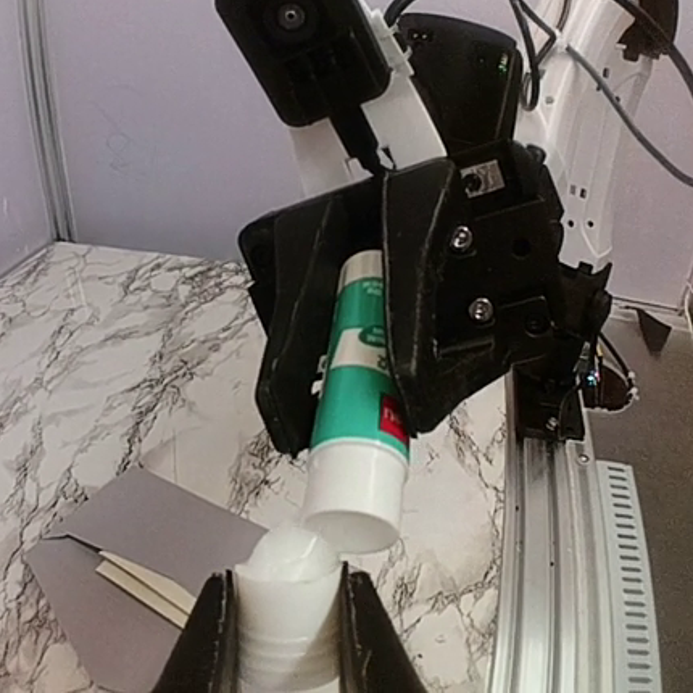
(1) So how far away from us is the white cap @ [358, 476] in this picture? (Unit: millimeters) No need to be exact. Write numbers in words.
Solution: Ninety-one millimetres
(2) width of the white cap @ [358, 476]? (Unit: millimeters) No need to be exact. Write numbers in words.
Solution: Seventeen millimetres
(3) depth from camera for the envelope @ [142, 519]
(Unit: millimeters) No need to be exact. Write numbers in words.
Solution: Three hundred ninety-four millimetres
